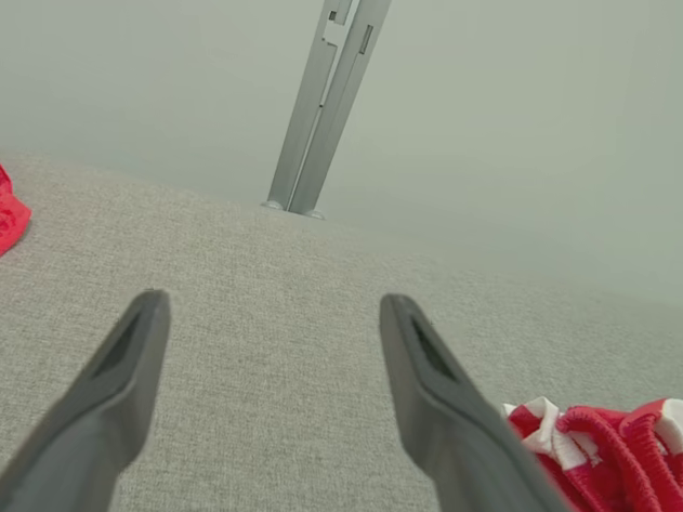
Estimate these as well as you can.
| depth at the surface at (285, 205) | 78.7 cm |
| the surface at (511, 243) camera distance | 87.9 cm |
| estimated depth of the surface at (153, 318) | 9.1 cm |
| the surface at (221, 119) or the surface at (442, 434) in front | The surface at (442, 434) |
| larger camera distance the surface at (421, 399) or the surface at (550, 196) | The surface at (550, 196) |
